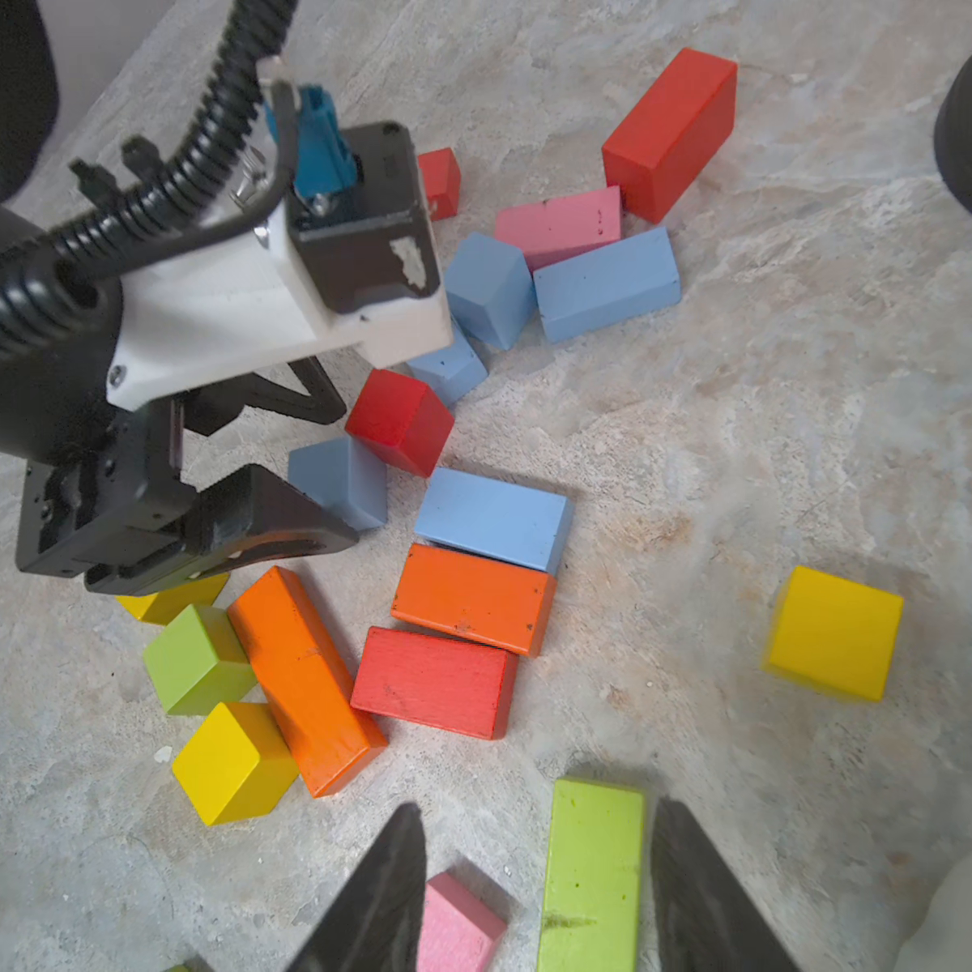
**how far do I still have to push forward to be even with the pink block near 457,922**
I'd say 4.3 centimeters.

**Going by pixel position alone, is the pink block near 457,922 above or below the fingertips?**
In the frame, the pink block near 457,922 is below the fingertips.

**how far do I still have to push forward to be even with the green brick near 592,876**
I'd say 4.6 centimeters.

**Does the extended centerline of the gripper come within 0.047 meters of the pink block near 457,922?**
No

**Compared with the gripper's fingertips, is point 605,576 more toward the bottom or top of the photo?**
Point 605,576 is nearer the top of the photo than the gripper's fingertips.

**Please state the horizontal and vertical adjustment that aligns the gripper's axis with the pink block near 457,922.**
Move 2.8 centimeters left and 10.5 centimeters down.

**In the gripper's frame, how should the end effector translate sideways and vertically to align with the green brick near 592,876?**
Shift 1.6 centimeters right and 8.6 centimeters down.

